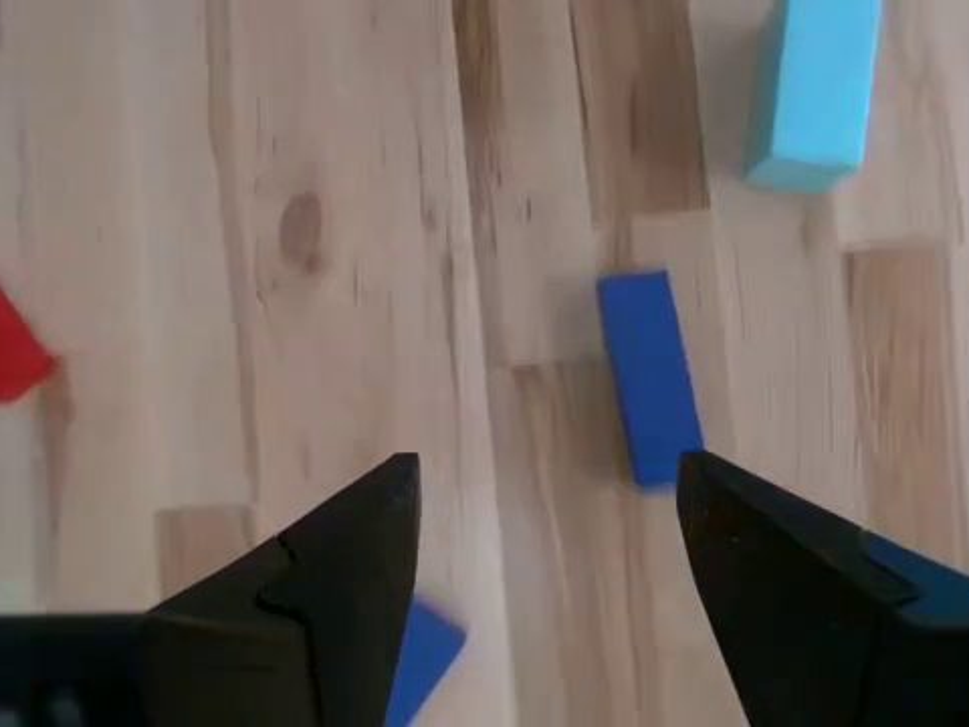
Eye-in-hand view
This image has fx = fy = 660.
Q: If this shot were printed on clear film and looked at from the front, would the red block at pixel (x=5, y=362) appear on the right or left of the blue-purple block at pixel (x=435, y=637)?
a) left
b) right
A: a
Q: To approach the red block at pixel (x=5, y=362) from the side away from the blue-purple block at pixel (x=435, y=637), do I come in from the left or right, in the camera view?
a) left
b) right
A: a
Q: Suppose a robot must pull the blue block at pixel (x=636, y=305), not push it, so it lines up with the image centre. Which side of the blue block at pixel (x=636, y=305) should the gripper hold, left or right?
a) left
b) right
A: a
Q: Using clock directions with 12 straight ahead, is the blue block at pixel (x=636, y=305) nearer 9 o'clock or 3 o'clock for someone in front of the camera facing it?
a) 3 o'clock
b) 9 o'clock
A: b
